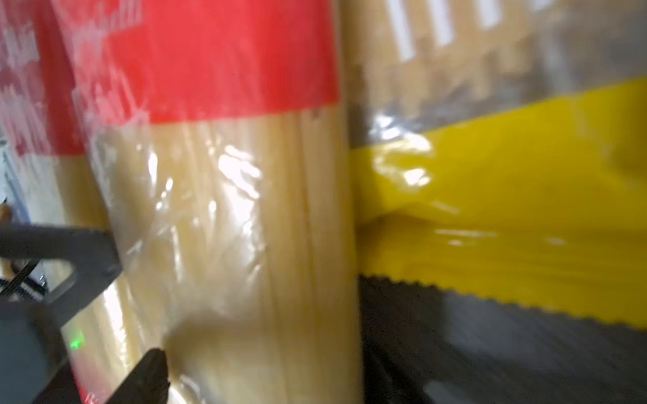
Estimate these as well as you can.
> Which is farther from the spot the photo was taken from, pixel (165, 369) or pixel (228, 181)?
That's pixel (165, 369).
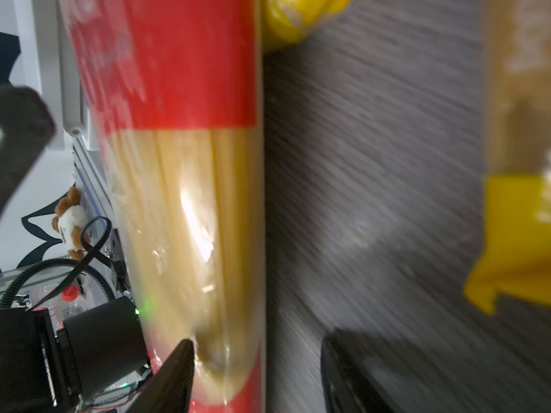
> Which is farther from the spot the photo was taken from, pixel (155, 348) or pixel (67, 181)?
That's pixel (67, 181).
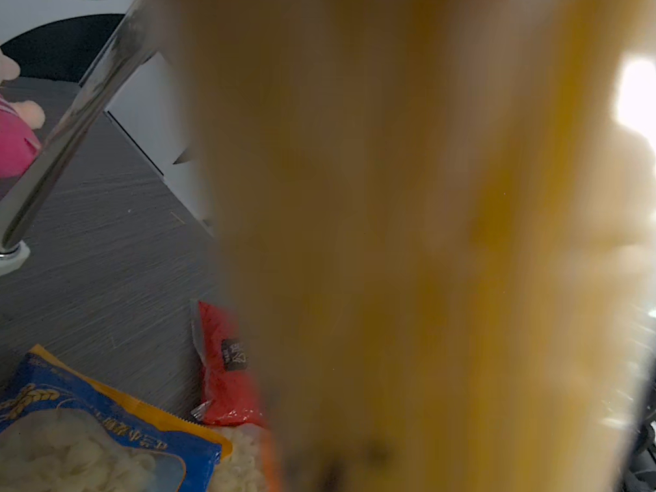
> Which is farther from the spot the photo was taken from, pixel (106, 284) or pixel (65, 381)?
That's pixel (106, 284).
